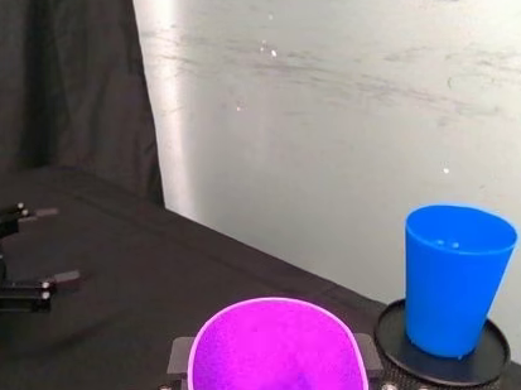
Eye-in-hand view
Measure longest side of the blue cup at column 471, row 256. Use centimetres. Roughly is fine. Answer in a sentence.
Judging from the image, the blue cup at column 471, row 256 is about 9 cm long.
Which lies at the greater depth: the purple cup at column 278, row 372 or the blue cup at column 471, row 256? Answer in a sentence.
Of the purple cup at column 278, row 372 and the blue cup at column 471, row 256, the one sitting further away is the blue cup.
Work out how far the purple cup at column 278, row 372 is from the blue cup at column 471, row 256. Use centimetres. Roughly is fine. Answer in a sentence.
The purple cup at column 278, row 372 and the blue cup at column 471, row 256 sit about 15 cm from each other.
